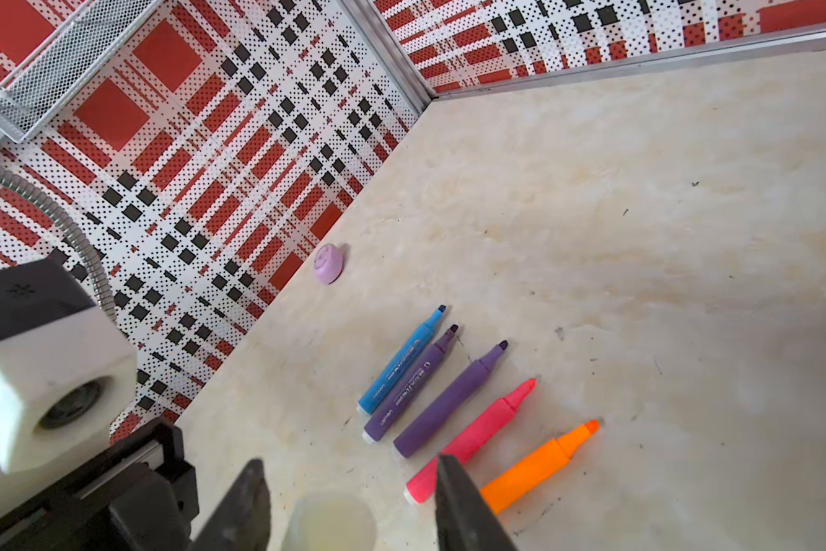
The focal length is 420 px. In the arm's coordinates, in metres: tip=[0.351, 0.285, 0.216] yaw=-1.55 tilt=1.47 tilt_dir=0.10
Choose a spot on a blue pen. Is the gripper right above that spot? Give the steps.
Blue pen: at (399, 363)
Going straight down, the gripper lands: below the picture
Offset right in the picture ≈ -0.091 m
Offset up in the picture ≈ 0.218 m
Picture right, in the arm's axes = (cos(yaw), sin(yaw)) = (cos(-1.55), sin(-1.55)) = (0.021, -1.000)
Picture up, in the arm's axes = (-sin(yaw), cos(yaw)) = (1.000, 0.021)
Move = offset right × picture right + offset up × picture up = -0.091 × (0.021, -1.000) + 0.218 × (1.000, 0.021) = (0.216, 0.096) m
Target = tip + move = (0.351, 0.285) + (0.216, 0.096) = (0.567, 0.381) m
Distance to move = √(0.216² + 0.096²) = 0.236 m
Lined up (within 0.02 m)? 0.236 ≥ 0.02, so no
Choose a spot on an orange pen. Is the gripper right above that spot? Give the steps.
Orange pen: at (541, 464)
Going straight down, the gripper lands: below the picture
Offset right in the picture ≈ -0.001 m
Offset up in the picture ≈ 0.096 m
Picture right, in the arm's axes = (cos(yaw), sin(yaw)) = (cos(-1.55), sin(-1.55)) = (0.021, -1.000)
Picture up, in the arm's axes = (-sin(yaw), cos(yaw)) = (1.000, 0.021)
Move = offset right × picture right + offset up × picture up = -0.001 × (0.021, -1.000) + 0.096 × (1.000, 0.021) = (0.096, 0.003) m
Target = tip + move = (0.351, 0.285) + (0.096, 0.003) = (0.447, 0.288) m
Distance to move = √(0.096² + 0.003²) = 0.096 m
Lined up (within 0.02 m)? 0.096 ≥ 0.02, so no
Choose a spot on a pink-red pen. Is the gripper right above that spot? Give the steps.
Pink-red pen: at (473, 440)
Going straight down, the gripper lands: below the picture
Offset right in the picture ≈ -0.041 m
Offset up in the picture ≈ 0.128 m
Picture right, in the arm's axes = (cos(yaw), sin(yaw)) = (cos(-1.55), sin(-1.55)) = (0.021, -1.000)
Picture up, in the arm's axes = (-sin(yaw), cos(yaw)) = (1.000, 0.021)
Move = offset right × picture right + offset up × picture up = -0.041 × (0.021, -1.000) + 0.128 × (1.000, 0.021) = (0.127, 0.044) m
Target = tip + move = (0.351, 0.285) + (0.127, 0.044) = (0.478, 0.329) m
Distance to move = √(0.127² + 0.044²) = 0.134 m
Lined up (within 0.02 m)? 0.134 ≥ 0.02, so no
